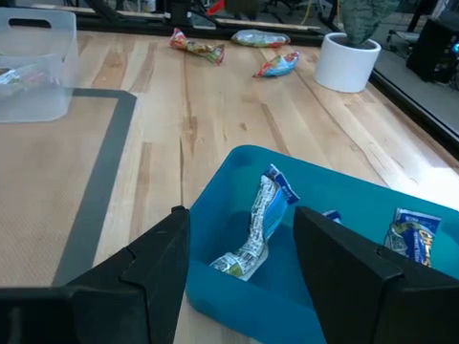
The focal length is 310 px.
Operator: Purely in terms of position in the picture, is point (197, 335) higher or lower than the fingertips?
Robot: lower
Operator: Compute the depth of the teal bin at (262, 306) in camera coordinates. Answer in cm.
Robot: 17.5
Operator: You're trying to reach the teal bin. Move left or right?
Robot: right
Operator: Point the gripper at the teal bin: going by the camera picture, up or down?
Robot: down
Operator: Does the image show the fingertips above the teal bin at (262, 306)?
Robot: yes
